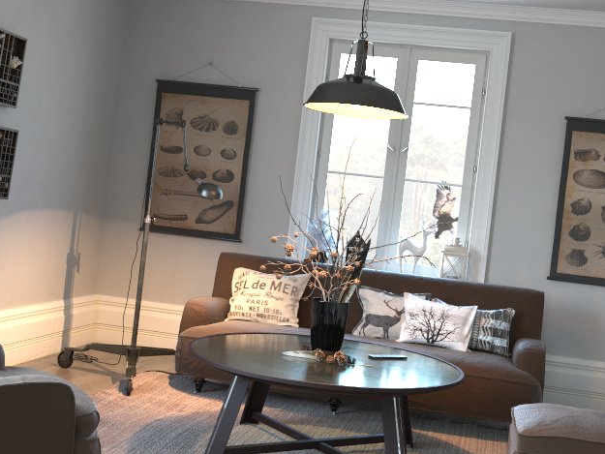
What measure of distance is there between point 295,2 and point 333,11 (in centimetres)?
29

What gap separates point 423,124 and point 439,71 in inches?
15.7

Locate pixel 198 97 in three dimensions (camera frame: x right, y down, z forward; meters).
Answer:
(-0.76, -0.96, 6.38)

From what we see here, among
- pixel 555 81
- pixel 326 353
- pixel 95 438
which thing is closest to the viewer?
pixel 95 438

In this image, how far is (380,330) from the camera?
5268 mm

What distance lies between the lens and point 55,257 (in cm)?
593

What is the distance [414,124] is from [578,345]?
192 cm

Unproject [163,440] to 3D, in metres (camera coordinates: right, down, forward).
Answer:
(-0.64, 0.99, 4.05)

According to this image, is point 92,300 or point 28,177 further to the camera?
point 92,300

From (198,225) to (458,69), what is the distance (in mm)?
2205

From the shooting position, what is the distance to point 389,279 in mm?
5527

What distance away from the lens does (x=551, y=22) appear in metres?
5.87

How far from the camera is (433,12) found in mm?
6041

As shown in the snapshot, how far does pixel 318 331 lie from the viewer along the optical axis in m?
4.03

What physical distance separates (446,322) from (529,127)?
1672 mm

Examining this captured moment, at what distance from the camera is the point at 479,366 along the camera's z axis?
4.74 metres

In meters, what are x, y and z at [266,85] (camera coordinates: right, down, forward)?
(-0.26, -1.04, 6.32)

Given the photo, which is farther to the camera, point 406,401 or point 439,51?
point 439,51

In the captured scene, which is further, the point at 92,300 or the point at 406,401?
the point at 92,300

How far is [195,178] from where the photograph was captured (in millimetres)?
4989

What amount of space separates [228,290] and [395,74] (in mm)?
1965

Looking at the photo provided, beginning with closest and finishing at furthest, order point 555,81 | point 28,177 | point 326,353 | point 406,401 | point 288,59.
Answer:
1. point 326,353
2. point 406,401
3. point 28,177
4. point 555,81
5. point 288,59

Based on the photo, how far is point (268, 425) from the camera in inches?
174
